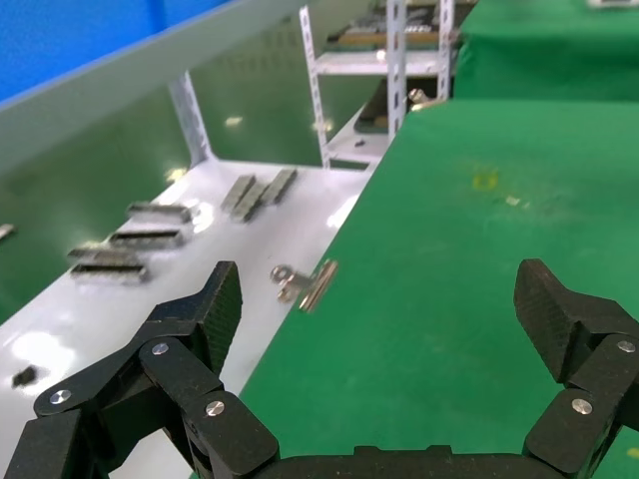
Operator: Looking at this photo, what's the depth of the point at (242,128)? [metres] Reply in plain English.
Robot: In camera coordinates, the point at (242,128) has a depth of 3.008 m.
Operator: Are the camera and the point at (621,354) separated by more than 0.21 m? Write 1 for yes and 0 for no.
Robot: 0
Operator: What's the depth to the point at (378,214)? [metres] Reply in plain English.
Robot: Looking through the camera, the point at (378,214) is about 0.549 m away.
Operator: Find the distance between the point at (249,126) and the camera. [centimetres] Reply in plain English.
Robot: The point at (249,126) is at a depth of 301.0 cm.
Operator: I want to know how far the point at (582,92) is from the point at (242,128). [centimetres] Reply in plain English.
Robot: Going straight from the point at (582,92) to the point at (242,128) covers 227.0 cm.
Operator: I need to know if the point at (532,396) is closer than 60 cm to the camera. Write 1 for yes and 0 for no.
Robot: 1
